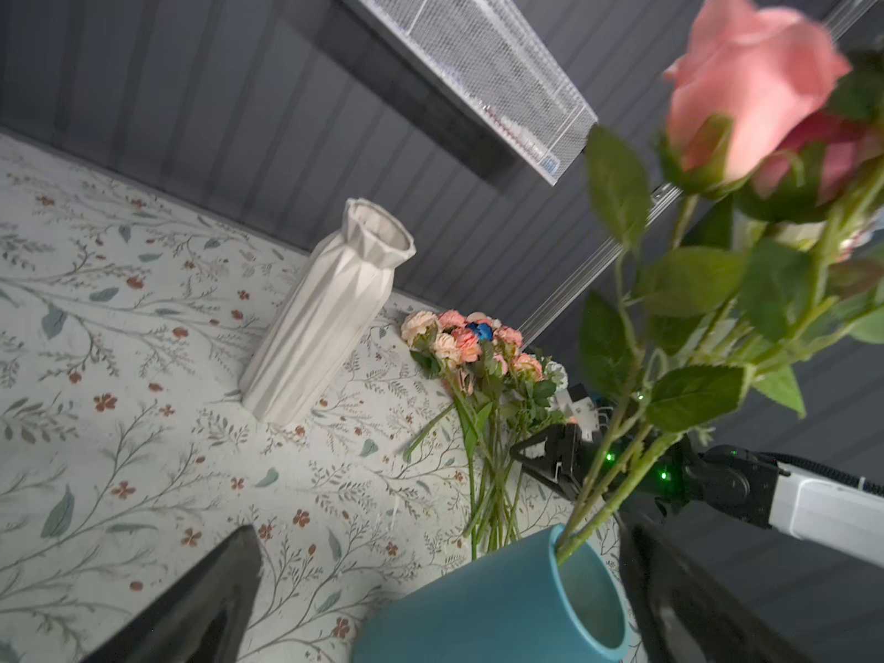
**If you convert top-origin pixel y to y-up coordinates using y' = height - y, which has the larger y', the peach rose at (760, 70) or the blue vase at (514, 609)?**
the peach rose

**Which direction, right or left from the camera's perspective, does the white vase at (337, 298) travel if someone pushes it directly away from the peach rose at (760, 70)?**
left

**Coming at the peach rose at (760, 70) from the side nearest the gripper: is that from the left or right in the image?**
left

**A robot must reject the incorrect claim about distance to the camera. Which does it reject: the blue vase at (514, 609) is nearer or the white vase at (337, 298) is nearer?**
the white vase is nearer

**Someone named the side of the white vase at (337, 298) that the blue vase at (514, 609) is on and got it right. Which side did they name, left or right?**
right

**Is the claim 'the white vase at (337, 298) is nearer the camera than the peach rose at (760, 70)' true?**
no

